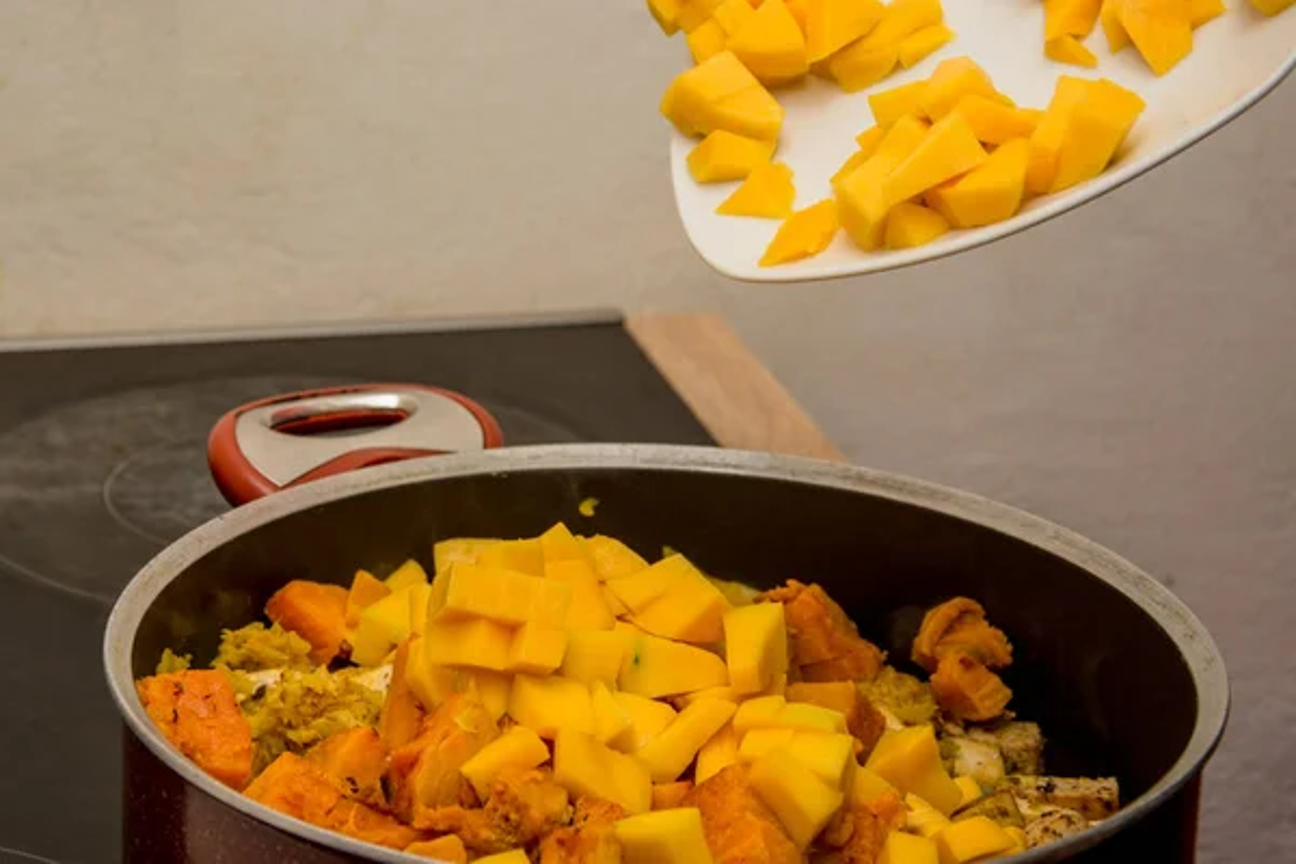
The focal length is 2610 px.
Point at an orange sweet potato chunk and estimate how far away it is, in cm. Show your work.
Position in the image: (201, 722)
Opposite edges: (160, 675), (249, 776)
Size in pixels = sqrt((249 - 160)^2 + (776 - 675)^2) = 135 px
True size: about 2.9 cm
Distance from the camera = focal length * true size / size in pixels = 2610 * 2.9 / 135 = 56.1 cm
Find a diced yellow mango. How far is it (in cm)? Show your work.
Position in the image: (497, 597)
Opposite edges: (430, 592), (571, 603)
Size in pixels = sqrt((571 - 430)^2 + (603 - 592)^2) = 141 px
True size: about 3.0 cm
Distance from the camera = focal length * true size / size in pixels = 2610 * 3.0 / 141 = 55.5 cm
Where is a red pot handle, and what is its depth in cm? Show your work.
Position in the image: (340, 435)
Opposite edges: (208, 454), (489, 413)
Size in pixels = sqrt((489 - 208)^2 + (454 - 413)^2) = 284 px
True size: about 7.9 cm
Distance from the camera = focal length * true size / size in pixels = 2610 * 7.9 / 284 = 72.6 cm
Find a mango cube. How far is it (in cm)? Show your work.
Position in the image: (683, 739)
Opposite edges: (649, 772), (724, 700)
Size in pixels = sqrt((724 - 649)^2 + (772 - 700)^2) = 104 px
True size: about 2.2 cm
Distance from the camera = focal length * true size / size in pixels = 2610 * 2.2 / 104 = 55.2 cm
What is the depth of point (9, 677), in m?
0.71
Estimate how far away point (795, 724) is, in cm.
55.4
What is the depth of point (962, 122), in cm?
60.8
